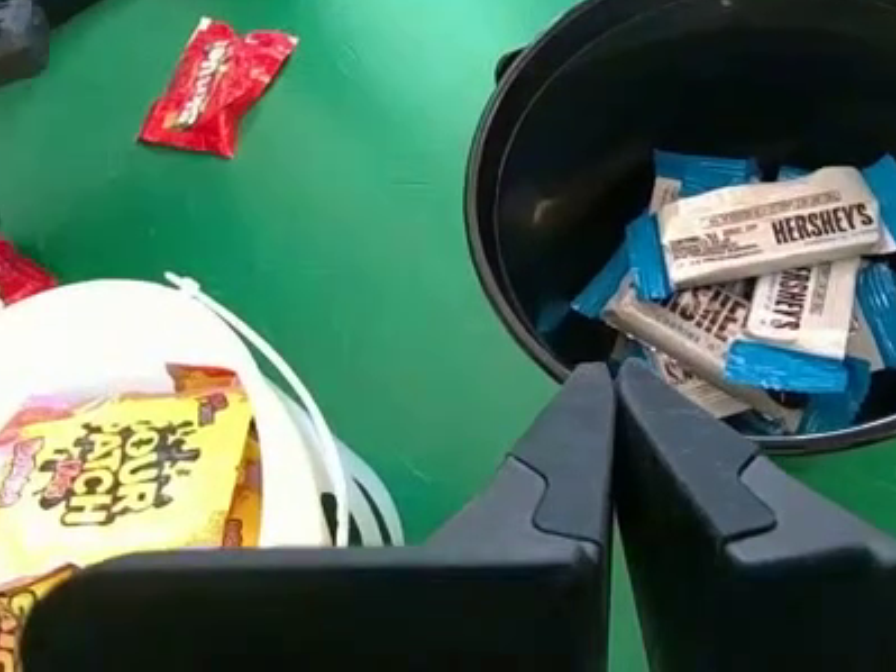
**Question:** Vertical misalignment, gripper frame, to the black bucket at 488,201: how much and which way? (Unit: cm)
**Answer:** up by 0.4

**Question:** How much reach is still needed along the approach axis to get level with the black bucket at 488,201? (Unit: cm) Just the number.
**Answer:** 9.7

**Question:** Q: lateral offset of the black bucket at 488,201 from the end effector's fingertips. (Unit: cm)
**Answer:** left by 2.7

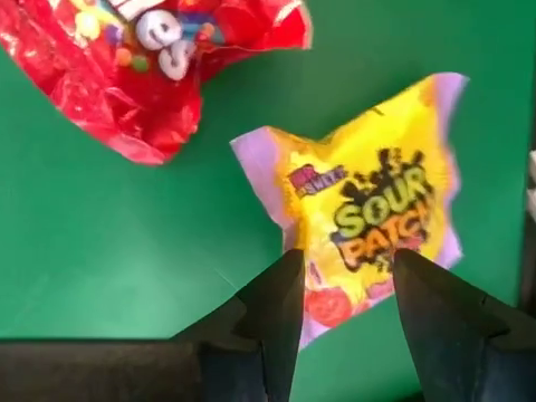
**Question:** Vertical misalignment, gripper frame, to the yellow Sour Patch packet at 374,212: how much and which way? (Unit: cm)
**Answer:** up by 1.5

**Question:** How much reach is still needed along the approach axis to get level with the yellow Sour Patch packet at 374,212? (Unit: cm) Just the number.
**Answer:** 0.7

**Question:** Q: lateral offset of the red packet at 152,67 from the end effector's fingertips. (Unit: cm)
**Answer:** left by 5.2

